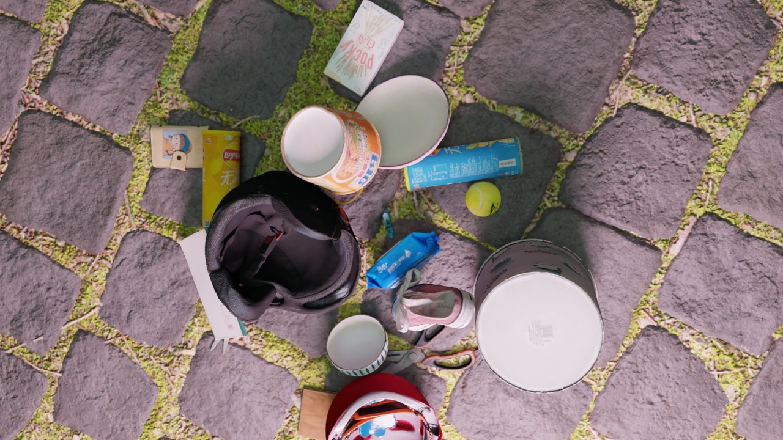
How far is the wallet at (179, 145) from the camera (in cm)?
108.6
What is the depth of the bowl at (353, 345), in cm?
106.4
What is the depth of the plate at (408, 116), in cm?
100.7
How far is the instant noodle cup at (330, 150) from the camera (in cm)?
94.0
